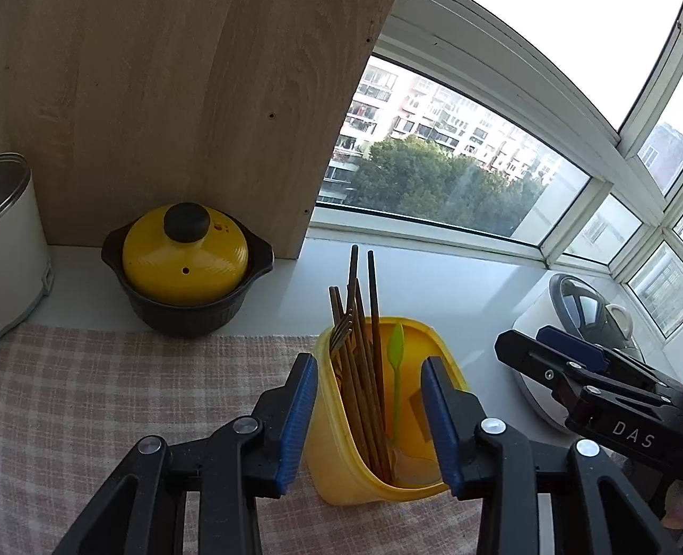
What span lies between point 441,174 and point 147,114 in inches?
20.64

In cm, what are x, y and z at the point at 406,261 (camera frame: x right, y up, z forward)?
(12.0, 3.1, 60.3)

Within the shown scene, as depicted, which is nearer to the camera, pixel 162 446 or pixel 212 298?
pixel 162 446

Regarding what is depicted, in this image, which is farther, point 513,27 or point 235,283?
point 513,27

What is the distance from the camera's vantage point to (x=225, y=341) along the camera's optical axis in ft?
1.160

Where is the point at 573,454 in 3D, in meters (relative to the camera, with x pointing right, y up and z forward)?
(0.058, -0.045, 0.058)

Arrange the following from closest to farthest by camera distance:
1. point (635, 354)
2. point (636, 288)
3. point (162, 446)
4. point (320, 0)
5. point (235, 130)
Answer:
point (162, 446), point (320, 0), point (235, 130), point (635, 354), point (636, 288)

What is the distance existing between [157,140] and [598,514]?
1.447 feet

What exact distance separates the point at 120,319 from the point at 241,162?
23.8cm

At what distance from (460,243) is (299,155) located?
0.458 m

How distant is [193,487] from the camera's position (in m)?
0.066

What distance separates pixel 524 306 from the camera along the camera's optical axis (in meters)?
0.645

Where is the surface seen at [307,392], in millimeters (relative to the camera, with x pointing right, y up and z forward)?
(-12, -38, 104)

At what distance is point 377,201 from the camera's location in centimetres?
61.7

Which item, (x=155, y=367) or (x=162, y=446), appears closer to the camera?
(x=162, y=446)

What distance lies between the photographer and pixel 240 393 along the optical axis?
316 millimetres

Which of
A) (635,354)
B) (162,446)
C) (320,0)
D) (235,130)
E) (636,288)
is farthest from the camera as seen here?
(636,288)

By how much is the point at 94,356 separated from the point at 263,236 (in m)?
0.280

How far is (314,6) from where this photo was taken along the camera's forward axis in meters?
0.264

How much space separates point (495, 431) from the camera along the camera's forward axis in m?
0.072

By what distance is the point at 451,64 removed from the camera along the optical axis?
1.214 feet

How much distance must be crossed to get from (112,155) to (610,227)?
147.2 cm

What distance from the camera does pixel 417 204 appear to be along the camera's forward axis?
64.7 centimetres
